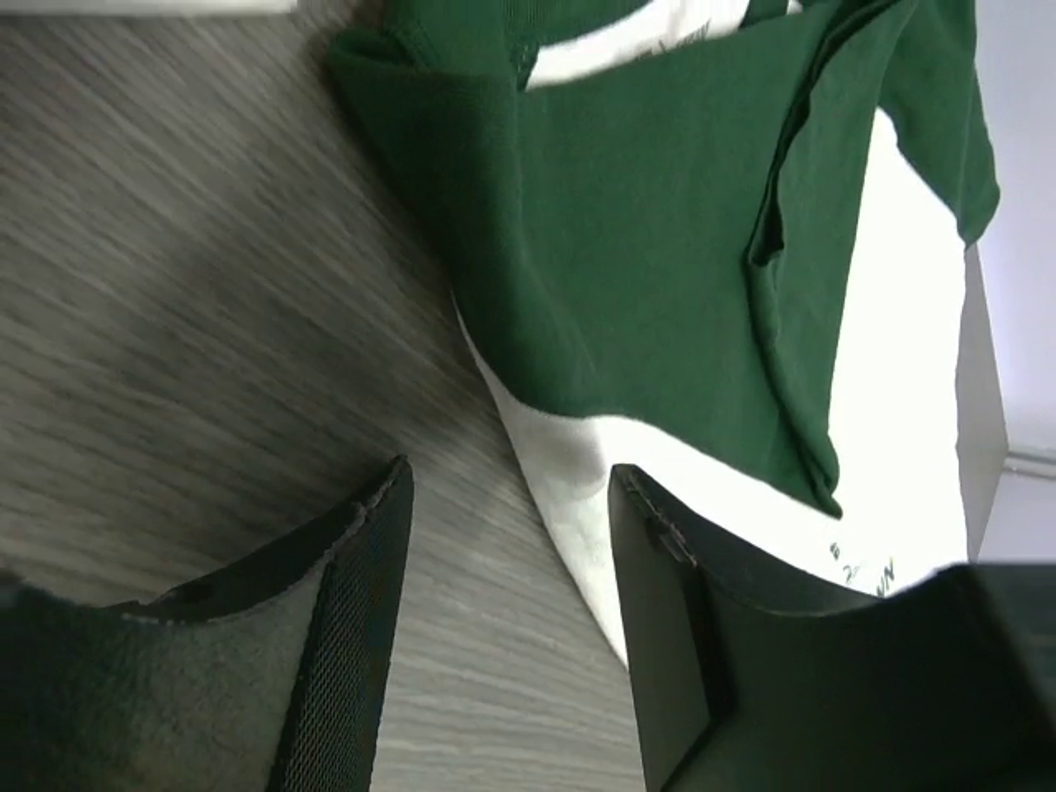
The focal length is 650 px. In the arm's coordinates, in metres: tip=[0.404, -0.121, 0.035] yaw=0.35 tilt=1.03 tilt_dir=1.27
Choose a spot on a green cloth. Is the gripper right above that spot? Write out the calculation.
Green cloth: at (639, 223)
Going straight down, the gripper lands at: (458, 464)
Offset right in the image ≈ 0.064 m
Offset up in the image ≈ 0.064 m
Image right, in the arm's axes = (cos(yaw), sin(yaw)) = (cos(0.35), sin(0.35)) = (0.939, 0.343)
Image up, in the arm's axes = (-sin(yaw), cos(yaw)) = (-0.343, 0.939)
Move = offset right × image right + offset up × image up = 0.064 × (0.939, 0.343) + 0.064 × (-0.343, 0.939) = (0.038, 0.082) m
Target = tip + move = (0.404, -0.121) + (0.038, 0.082) = (0.442, -0.039) m
Distance to move = √(0.038² + 0.082²) = 0.090 m
Lined up (within 0.02 m)? 0.090 ≥ 0.02, so no
